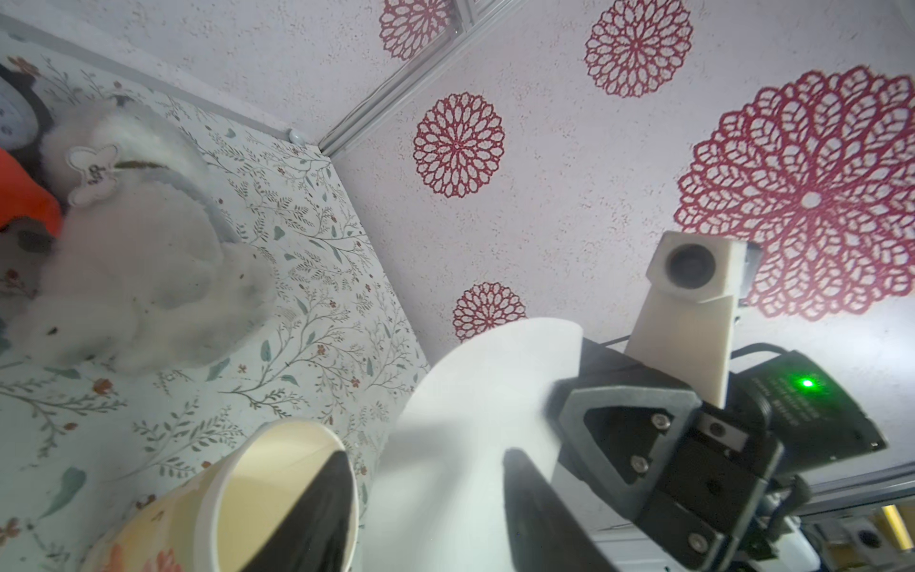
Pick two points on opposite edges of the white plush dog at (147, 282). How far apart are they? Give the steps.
Real span ≈ 19.5 cm
Edges: (131, 373), (175, 129)
Span in pixels = √((175 - 131)² + (373 - 129)²) = 248 px
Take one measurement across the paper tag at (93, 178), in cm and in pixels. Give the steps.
Real span ≈ 3.8 cm
Edges: (92, 149), (94, 202)
Span in pixels = √((94 - 92)² + (202 - 149)²) = 53 px
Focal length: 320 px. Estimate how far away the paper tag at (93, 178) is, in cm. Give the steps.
Distance from the camera = focal length · real span / span in pixels = 320 · 3.8 / 53 = 22.9 cm
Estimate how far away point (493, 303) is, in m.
0.73
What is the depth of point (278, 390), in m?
0.37
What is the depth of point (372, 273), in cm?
66.2
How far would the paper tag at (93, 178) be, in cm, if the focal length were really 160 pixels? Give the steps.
Distance from the camera = focal length · real span / span in pixels = 160 · 3.8 / 53 = 11.5 cm
